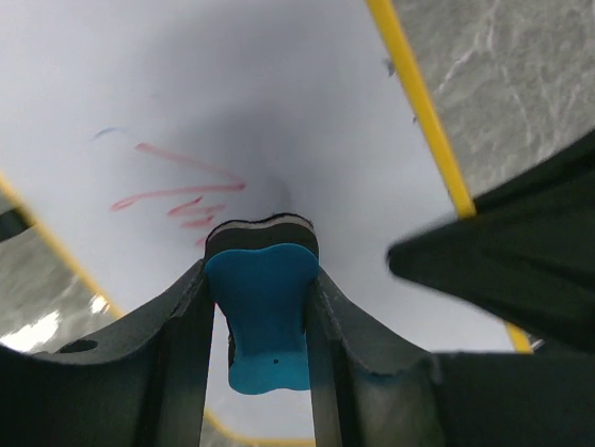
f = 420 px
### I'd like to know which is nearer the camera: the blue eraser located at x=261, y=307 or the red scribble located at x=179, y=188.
the blue eraser

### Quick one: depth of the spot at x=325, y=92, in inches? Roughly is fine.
6 inches

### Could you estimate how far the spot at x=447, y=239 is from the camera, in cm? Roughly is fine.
15 centimetres

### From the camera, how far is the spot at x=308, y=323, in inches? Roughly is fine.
5 inches

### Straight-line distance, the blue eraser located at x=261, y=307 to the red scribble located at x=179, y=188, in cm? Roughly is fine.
8 centimetres

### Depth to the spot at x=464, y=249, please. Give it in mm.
146 millimetres

